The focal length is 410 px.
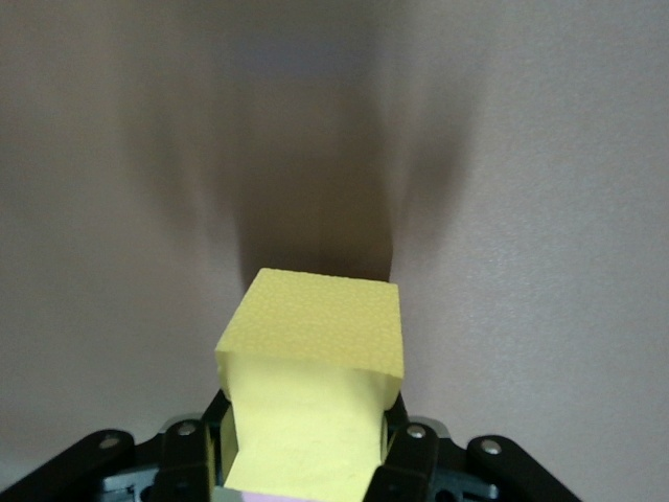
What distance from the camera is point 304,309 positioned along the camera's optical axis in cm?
14.3

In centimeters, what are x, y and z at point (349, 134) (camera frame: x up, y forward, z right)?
(4.9, 16.3, 0.5)

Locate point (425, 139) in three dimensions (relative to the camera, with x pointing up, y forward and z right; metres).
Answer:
(0.045, 0.158, 0.034)

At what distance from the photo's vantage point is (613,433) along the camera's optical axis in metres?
0.191

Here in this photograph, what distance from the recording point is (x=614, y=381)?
7.12 inches

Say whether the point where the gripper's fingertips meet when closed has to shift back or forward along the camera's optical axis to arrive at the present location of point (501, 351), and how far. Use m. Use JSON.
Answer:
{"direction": "forward", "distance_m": 0.022}

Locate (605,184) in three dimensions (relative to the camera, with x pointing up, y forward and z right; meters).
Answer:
(0.027, 0.151, 0.101)

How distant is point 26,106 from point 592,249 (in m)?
0.258

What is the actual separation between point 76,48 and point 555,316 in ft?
0.774

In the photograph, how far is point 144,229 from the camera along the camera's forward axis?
0.202 m

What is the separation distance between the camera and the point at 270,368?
0.396ft

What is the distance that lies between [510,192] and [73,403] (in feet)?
0.977

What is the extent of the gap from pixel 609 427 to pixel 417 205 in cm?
14.1

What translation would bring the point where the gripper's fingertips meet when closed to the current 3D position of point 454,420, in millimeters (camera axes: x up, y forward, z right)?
(-23, 43, 70)

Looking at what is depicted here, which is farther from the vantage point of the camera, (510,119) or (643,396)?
(643,396)

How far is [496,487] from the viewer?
9.5 centimetres

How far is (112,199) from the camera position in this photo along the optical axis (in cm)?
19.9

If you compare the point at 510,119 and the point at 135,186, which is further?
the point at 135,186

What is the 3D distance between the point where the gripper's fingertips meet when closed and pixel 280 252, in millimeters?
71

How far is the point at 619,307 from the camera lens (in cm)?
16.8

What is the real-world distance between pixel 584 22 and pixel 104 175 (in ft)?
0.681

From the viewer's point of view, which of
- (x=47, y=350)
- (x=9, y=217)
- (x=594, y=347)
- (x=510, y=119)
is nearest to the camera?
(x=510, y=119)

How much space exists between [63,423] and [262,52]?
286 mm

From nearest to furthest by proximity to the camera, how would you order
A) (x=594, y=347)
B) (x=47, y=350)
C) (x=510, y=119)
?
(x=510, y=119)
(x=594, y=347)
(x=47, y=350)

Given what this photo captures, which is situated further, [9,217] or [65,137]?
[9,217]

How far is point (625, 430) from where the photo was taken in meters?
0.189

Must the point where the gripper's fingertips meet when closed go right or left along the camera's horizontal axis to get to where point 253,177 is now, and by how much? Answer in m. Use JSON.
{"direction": "left", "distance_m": 0.027}
